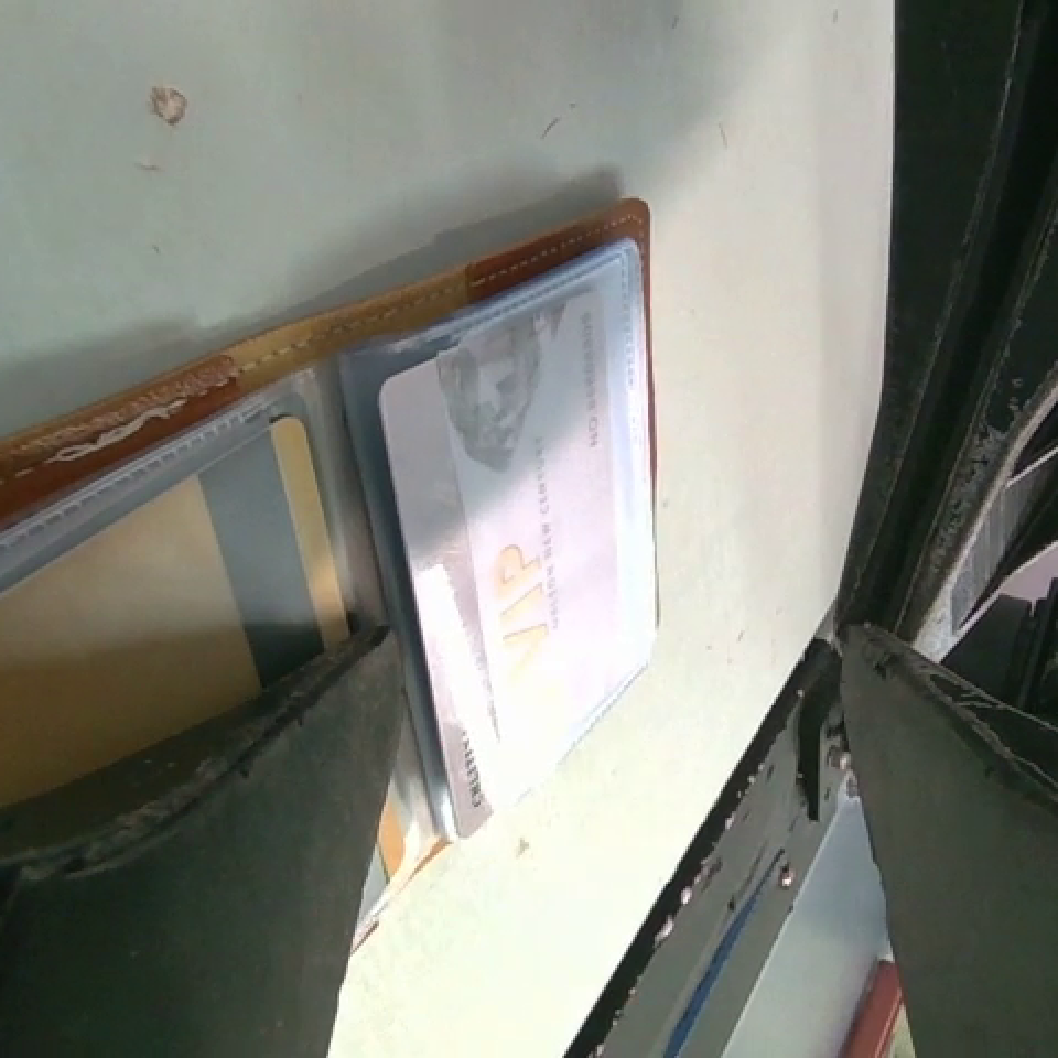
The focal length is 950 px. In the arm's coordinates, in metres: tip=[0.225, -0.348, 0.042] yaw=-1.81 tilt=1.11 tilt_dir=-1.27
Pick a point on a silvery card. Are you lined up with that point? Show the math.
Silvery card: pixel (536, 530)
Going straight down, the gripper lands at: (493, 610)
Error right in the image ~ 0.013 m
Error up in the image ~ 0.010 m
Image right, in the arm's axes = (cos(yaw), sin(yaw)) = (cos(-1.81), sin(-1.81)) = (-0.237, -0.972)
Image up, in the arm's axes = (-sin(yaw), cos(yaw)) = (0.972, -0.237)
Move = error right * image right + error up * image up = 0.013 * (-0.237, -0.972) + 0.010 * (0.972, -0.237) = (0.007, -0.015) m
Goal = tip + move = (0.225, -0.348) + (0.007, -0.015) = (0.232, -0.363) m
Distance to move = sqrt(0.007**2 + (-0.015)**2) = 0.017 m
Lined up (within 0.02 m)? 0.017 < 0.02, so yes
